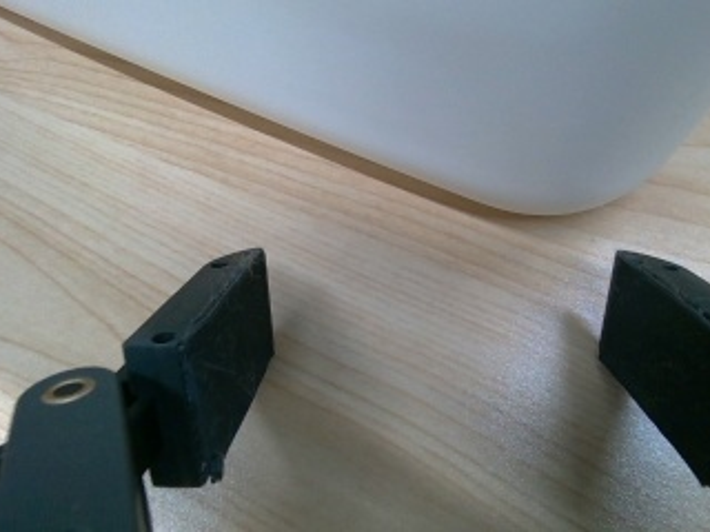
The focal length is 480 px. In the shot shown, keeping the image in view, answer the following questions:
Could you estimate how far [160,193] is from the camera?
12.8cm

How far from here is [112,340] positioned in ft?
0.36

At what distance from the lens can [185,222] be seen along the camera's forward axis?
12.3cm

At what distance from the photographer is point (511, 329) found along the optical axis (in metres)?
0.10

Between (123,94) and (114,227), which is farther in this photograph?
(123,94)

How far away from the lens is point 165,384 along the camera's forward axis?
0.06m

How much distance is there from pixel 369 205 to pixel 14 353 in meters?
0.09

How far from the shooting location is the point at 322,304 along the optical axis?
11.0 cm

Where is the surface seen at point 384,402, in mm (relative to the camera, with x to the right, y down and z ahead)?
(6, 28, 99)

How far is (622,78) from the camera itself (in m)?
0.08

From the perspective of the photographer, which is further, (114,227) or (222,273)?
(114,227)

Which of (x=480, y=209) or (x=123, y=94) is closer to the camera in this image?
(x=480, y=209)

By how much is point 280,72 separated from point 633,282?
84 millimetres

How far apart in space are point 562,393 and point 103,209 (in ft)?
0.39

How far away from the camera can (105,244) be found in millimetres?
122

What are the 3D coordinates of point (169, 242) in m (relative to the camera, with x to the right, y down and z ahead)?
(-0.044, -0.006, 0.121)

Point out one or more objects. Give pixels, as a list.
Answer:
- white bin (462, 100)

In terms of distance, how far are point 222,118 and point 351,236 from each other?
54mm
